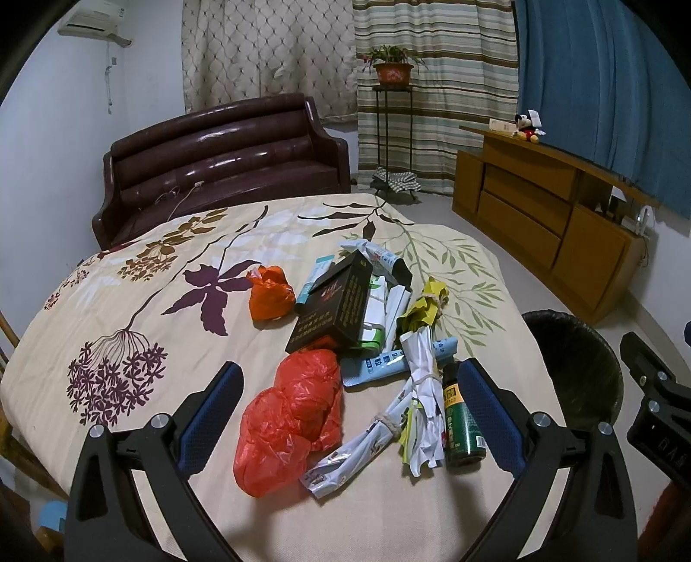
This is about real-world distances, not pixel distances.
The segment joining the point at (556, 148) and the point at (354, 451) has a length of 2.0 m.
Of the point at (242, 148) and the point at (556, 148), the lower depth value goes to the point at (556, 148).
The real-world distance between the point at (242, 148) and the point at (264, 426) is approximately 2.3 m.
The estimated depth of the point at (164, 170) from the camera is 1.5 m.
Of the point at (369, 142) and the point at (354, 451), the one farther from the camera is the point at (369, 142).
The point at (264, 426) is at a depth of 0.1 m.
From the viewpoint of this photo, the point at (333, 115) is 2.0 m away.
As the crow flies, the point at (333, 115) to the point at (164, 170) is 1.5 m.
